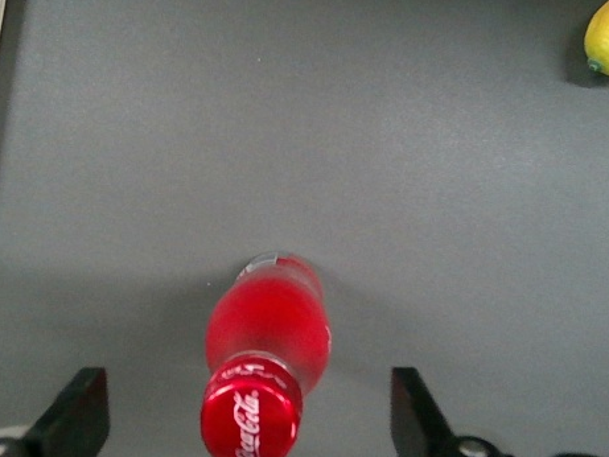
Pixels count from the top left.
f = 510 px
<question>Distance from the spot at (486,336) to the spot at (197,122)? (Unit: centimetres) Round it. Just the number.</question>
<answer>22</answer>
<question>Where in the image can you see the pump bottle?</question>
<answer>no pump bottle in this image</answer>
<question>Give the depth of the spot at (577,106) relative to the camera. (Unit: centimetres) Round it. Just the number.</question>
<answer>32</answer>
<question>Locate the coke bottle with one point.</question>
<answer>(263,350)</answer>
